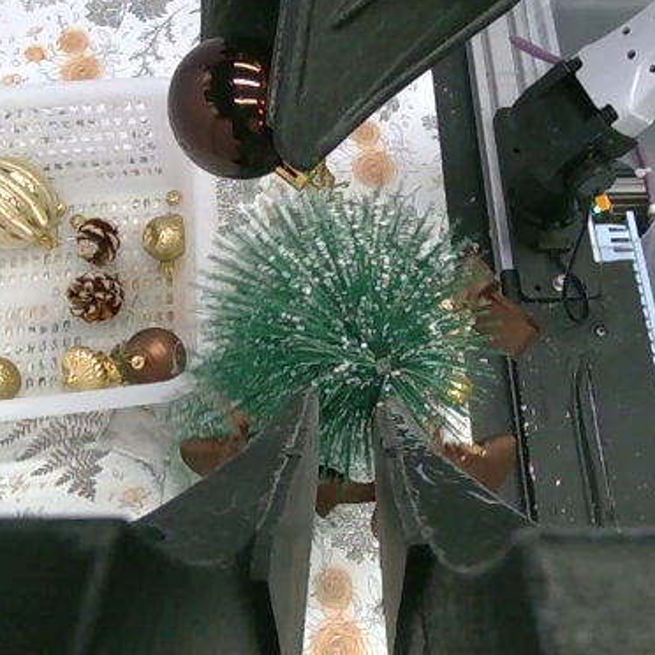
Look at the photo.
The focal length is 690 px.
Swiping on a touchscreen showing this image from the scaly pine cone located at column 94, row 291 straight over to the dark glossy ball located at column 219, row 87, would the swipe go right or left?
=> right
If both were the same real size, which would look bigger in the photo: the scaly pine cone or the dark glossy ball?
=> the dark glossy ball
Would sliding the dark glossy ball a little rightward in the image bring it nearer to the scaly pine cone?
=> no
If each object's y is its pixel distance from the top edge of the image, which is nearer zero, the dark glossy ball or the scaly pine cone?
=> the dark glossy ball
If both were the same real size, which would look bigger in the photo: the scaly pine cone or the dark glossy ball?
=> the dark glossy ball
